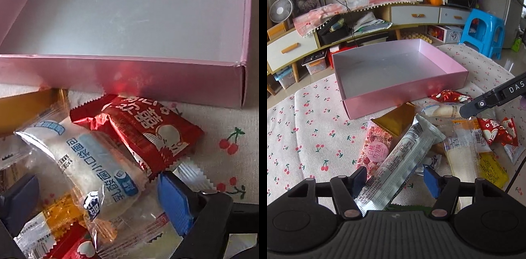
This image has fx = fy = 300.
Prompt: What's the depth to the white packet at (94, 171), in m?
Response: approx. 0.152 meters

Prompt: So how far away from us is the surface at (80, 44) in this picture, in m?
Response: approx. 0.253 meters

Prompt: how far away is the surface at (119, 123) from the camera in this shot
Use m.
Response: approx. 0.171 meters

Prompt: Which of the surface at (63, 19) or the surface at (109, 205) is the shorter distance from the camera?
Response: the surface at (109, 205)

Prompt: What depth does the camera see the surface at (247, 181) at, in m?
Response: approx. 0.163 meters

Prompt: Does the surface at (120, 192) lie beyond 0.27 meters of the camera?
Response: no

Prompt: the depth at the surface at (97, 217), in m?
Response: approx. 0.144 meters

